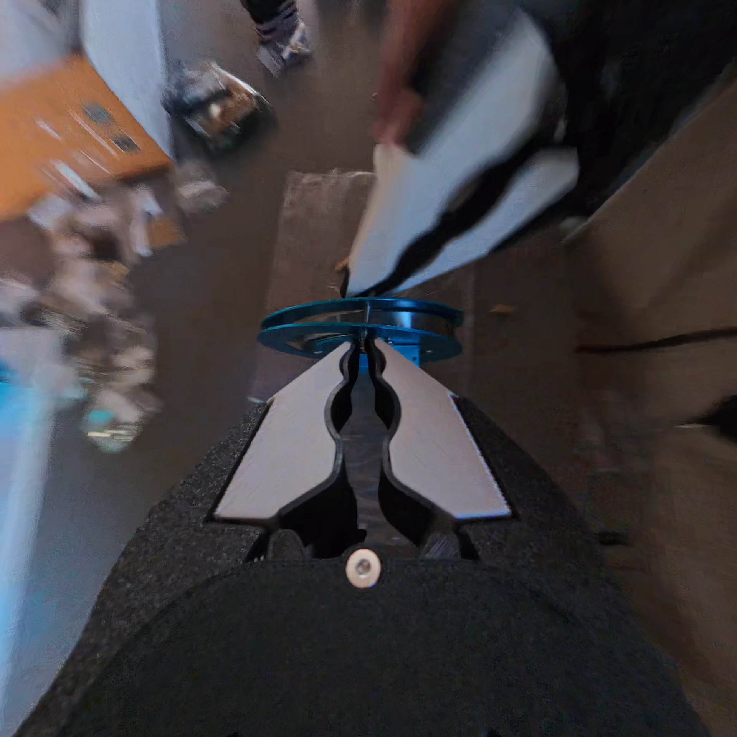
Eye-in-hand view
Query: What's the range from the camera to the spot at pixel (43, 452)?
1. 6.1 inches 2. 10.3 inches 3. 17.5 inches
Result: 2
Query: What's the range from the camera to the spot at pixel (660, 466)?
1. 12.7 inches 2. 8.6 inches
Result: 2
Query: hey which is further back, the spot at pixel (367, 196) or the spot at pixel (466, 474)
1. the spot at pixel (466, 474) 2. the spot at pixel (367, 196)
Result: 2
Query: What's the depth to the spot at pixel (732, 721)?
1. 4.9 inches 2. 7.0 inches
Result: 2
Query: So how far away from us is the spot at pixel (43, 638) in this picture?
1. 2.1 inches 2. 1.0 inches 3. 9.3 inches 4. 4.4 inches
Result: 3
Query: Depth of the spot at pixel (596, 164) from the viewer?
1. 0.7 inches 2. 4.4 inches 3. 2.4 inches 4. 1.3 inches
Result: 2
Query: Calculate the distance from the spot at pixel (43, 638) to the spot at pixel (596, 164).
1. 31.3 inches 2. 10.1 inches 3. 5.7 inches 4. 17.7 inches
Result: 4
